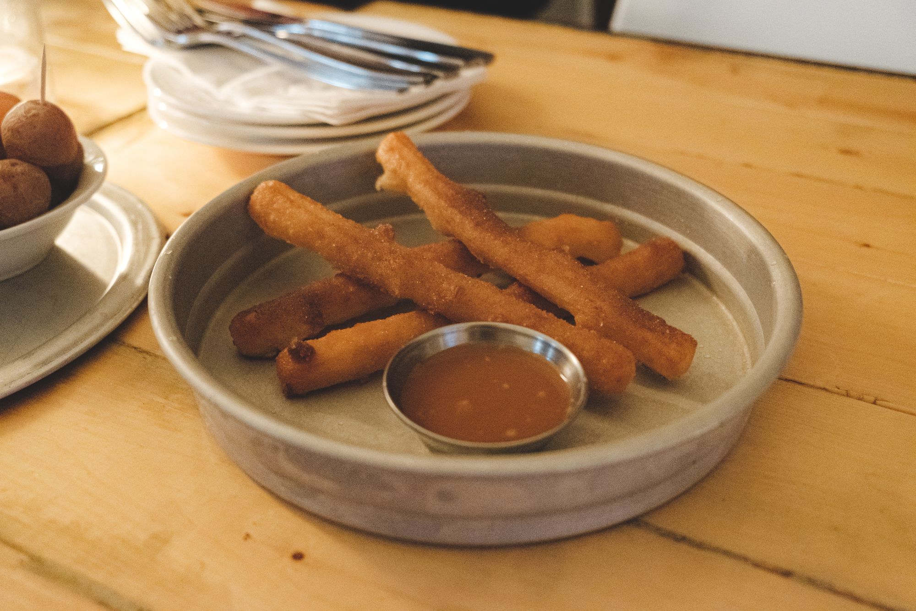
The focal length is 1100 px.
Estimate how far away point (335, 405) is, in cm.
36.0
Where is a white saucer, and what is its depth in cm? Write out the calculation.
Position in the image: (293, 144)
Endpoints: (161, 128), (469, 100)
Size in the image = sqrt((469 - 161)^2 + (128 - 100)^2) = 309 px
Real size ≈ 13.8 cm
Depth = focal length * real size / size in the image = 1100 * 13.8 / 309 = 49.1 cm
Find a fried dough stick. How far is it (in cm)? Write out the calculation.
Position in the image: (408, 326)
Endpoints: (276, 372), (680, 254)
Size in the image = sqrt((680 - 276)^2 + (372 - 254)^2) = 421 px
Real size ≈ 14.1 cm
Depth = focal length * real size / size in the image = 1100 * 14.1 / 421 = 36.8 cm
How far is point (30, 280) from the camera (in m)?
0.42
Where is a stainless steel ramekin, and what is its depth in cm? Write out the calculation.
Position in the image: (484, 337)
Endpoints: (382, 377), (587, 381)
Size in the image = sqrt((587 - 382)^2 + (381 - 377)^2) = 205 px
Real size ≈ 6.6 cm
Depth = focal length * real size / size in the image = 1100 * 6.6 / 205 = 35.4 cm
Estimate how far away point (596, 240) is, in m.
0.42
